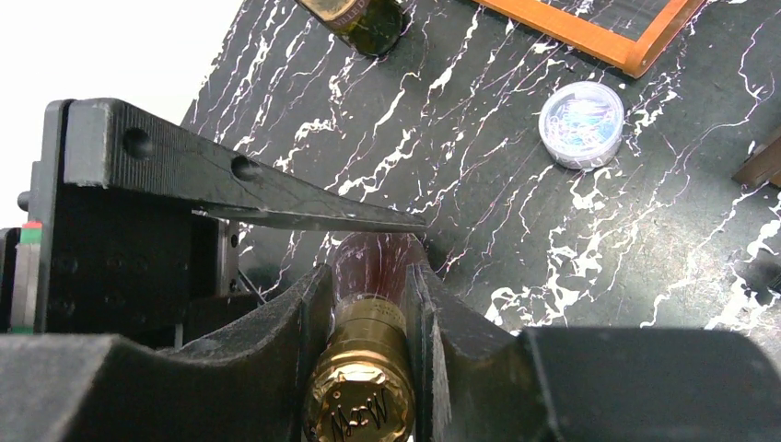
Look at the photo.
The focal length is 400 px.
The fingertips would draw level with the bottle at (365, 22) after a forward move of 33.8 cm.
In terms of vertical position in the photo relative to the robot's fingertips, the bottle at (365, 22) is further up.
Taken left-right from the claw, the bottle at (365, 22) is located 1.4 cm to the left.
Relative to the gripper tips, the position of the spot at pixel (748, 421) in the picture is lower.
